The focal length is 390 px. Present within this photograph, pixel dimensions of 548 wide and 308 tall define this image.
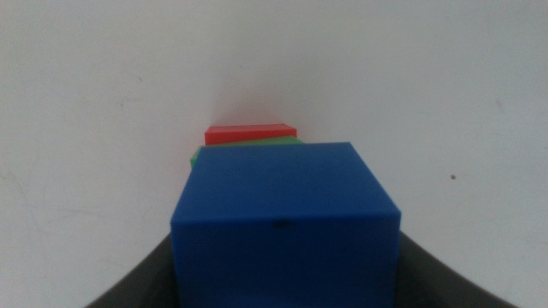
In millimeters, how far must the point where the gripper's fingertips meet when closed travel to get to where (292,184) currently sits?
24

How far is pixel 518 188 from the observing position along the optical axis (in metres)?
0.282

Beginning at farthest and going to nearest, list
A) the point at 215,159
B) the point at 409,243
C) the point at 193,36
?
the point at 193,36 > the point at 215,159 > the point at 409,243

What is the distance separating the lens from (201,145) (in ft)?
0.826

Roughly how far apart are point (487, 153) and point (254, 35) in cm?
18.4

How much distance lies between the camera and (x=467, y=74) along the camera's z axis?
0.270 m

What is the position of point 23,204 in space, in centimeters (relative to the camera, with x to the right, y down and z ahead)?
(-15.7, 3.2, 24.4)

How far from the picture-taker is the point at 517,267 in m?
0.289

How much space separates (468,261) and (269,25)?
21.9 cm

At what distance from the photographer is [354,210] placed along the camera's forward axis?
0.117 meters

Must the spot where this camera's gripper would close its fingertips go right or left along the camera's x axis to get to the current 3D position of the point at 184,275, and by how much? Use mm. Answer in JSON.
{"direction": "left", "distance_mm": 27}

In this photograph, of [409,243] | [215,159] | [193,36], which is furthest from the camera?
[193,36]

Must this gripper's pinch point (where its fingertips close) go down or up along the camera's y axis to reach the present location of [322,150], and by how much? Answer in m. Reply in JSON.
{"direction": "up", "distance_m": 0.033}

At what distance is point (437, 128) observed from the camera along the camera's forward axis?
10.65 inches

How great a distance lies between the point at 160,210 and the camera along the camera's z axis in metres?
0.255

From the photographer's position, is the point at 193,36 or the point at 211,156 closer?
the point at 211,156

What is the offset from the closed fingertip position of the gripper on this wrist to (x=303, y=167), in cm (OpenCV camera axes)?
(0.7, -2.6, 2.6)

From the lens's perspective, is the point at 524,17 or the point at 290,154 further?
the point at 524,17

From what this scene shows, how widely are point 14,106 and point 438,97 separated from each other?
0.894 ft

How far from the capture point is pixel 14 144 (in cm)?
23.8

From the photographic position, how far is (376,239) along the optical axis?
0.343 ft

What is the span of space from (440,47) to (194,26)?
164mm

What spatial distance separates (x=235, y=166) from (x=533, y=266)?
0.877 ft

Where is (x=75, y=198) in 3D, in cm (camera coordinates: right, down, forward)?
(-12.6, 2.9, 24.8)

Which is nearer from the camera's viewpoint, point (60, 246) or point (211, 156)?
point (211, 156)

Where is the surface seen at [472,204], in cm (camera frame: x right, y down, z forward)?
(14.2, 3.7, 27.9)

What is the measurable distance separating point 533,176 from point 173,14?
27.3 centimetres
